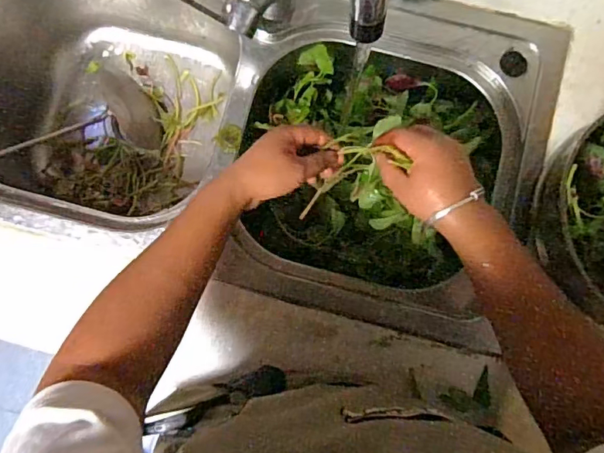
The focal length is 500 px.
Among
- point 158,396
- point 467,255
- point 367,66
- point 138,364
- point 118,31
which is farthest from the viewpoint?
point 118,31

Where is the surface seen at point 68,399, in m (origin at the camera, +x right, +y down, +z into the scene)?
(-0.156, 0.114, 0.329)

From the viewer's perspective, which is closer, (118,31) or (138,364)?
(138,364)

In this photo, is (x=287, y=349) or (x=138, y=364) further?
(x=287, y=349)

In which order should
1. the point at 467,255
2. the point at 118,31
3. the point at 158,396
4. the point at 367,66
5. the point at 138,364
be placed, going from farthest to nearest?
the point at 118,31, the point at 367,66, the point at 158,396, the point at 467,255, the point at 138,364

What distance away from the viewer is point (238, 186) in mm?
437

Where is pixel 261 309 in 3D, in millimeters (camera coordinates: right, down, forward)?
(-46, 92, 558)

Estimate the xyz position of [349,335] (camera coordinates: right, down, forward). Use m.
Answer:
(0.051, 0.119, 0.554)

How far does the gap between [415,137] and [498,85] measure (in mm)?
199

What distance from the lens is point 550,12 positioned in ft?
1.97

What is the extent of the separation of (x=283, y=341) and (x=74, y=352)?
0.787 feet

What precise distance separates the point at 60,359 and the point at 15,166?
1.415ft

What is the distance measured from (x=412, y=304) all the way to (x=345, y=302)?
75 millimetres

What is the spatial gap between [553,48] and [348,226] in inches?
12.47

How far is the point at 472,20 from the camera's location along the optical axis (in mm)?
590

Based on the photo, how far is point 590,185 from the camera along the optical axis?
0.54 meters

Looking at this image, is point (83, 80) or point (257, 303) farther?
point (83, 80)

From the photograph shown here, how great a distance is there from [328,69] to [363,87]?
5.2 centimetres

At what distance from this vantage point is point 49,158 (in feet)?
2.37

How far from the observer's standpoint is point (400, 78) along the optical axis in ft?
2.11

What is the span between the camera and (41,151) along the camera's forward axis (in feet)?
2.35

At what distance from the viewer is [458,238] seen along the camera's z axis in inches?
17.25

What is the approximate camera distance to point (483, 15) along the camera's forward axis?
23.21 inches
